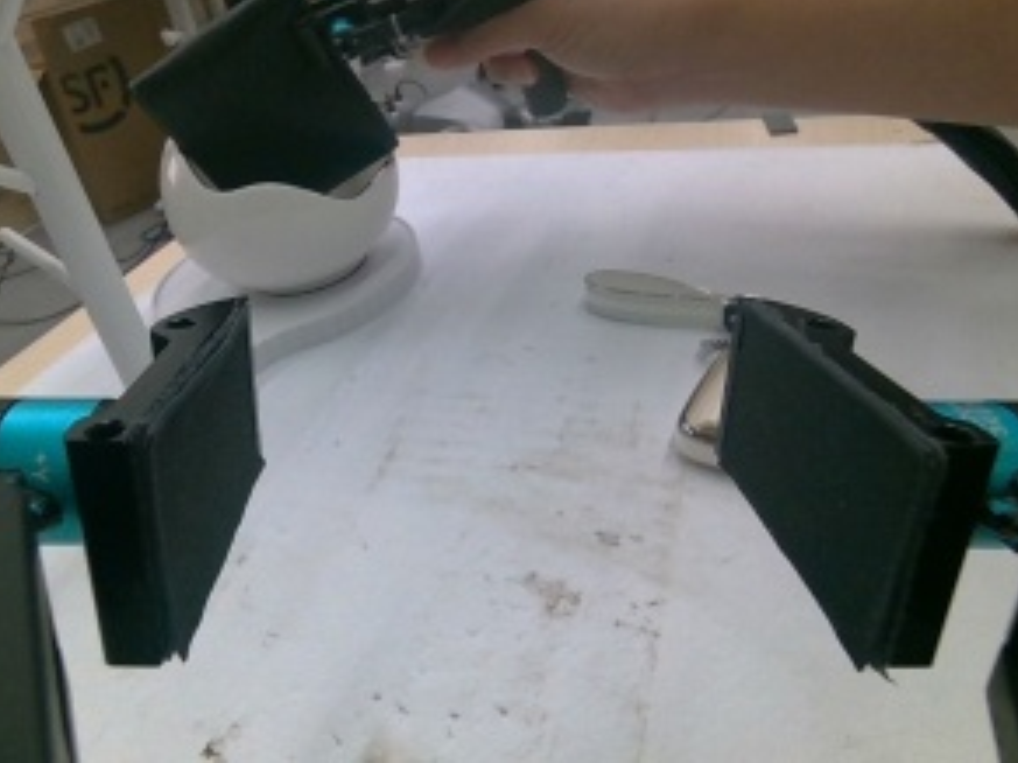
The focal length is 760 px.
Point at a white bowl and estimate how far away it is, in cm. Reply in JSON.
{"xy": [281, 225], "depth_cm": 38.8}
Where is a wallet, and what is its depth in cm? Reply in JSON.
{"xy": [260, 89], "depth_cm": 37.9}
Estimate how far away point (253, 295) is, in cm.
44.4
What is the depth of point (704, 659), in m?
0.222
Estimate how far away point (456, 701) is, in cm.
22.5
